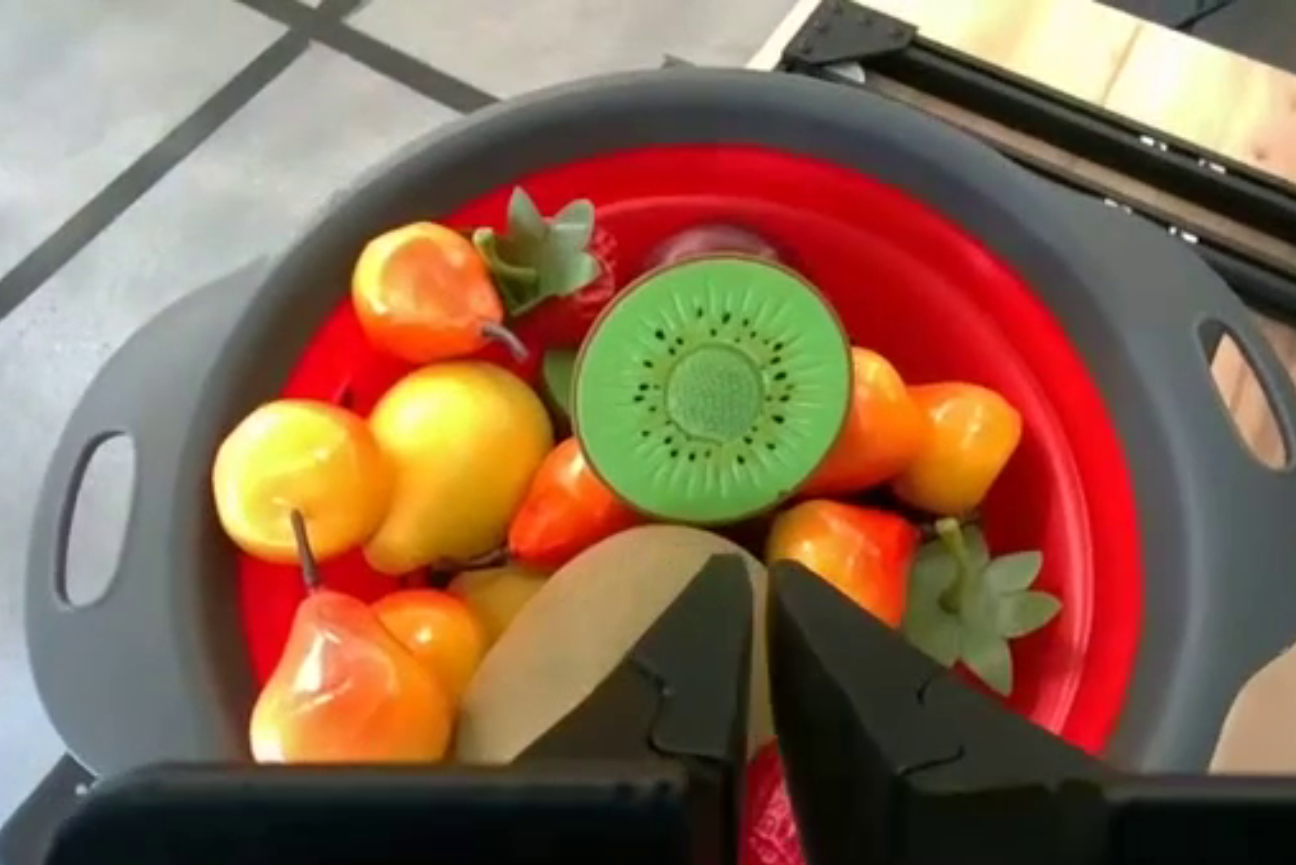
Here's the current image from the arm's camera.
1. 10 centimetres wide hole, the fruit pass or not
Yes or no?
Yes
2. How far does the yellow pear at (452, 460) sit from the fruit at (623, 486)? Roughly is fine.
That's roughly 4 centimetres.
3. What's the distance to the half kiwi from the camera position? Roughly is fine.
Approximately 15 centimetres.
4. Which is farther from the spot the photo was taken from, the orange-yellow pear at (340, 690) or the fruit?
The fruit is deeper.
